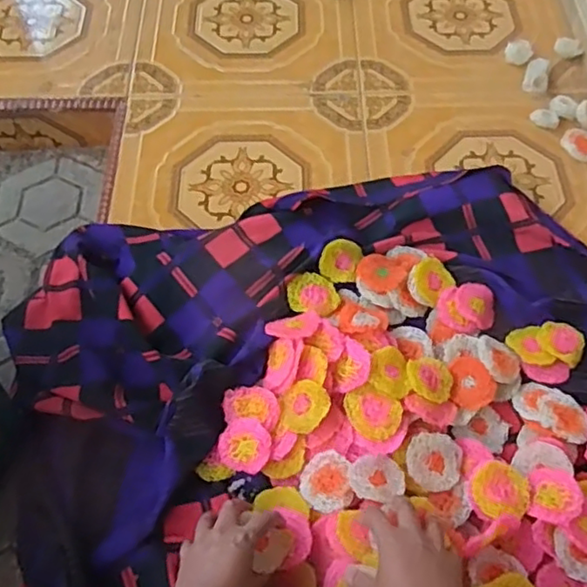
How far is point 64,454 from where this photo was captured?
734 millimetres

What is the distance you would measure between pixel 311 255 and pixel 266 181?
0.18 m

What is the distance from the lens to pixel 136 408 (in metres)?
0.76

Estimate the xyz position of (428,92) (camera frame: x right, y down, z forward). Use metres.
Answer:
(0.223, -0.331, 1.036)

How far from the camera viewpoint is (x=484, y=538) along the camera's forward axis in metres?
0.64

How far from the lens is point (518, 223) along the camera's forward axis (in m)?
0.87

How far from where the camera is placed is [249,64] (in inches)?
42.13

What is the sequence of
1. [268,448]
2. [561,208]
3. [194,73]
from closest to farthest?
[268,448], [561,208], [194,73]

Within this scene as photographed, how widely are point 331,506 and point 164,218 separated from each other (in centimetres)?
47.5

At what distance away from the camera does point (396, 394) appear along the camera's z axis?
0.73 metres

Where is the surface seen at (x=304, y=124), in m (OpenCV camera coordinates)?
(0.017, -0.269, 1.005)

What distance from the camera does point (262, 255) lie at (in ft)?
2.75

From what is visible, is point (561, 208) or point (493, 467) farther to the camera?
point (561, 208)

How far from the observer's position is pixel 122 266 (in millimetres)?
838

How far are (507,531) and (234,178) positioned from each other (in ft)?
1.98

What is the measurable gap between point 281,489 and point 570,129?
696 mm

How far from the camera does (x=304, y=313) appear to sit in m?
0.79

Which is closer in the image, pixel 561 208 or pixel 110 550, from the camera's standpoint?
pixel 110 550

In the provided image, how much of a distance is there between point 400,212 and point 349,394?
29.3cm

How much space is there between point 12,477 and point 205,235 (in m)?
0.40

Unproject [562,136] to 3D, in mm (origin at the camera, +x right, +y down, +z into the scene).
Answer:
(412, -241, 963)

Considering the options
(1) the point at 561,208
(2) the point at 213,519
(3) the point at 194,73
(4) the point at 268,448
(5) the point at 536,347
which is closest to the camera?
(2) the point at 213,519

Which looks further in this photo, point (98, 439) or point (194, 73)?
point (194, 73)
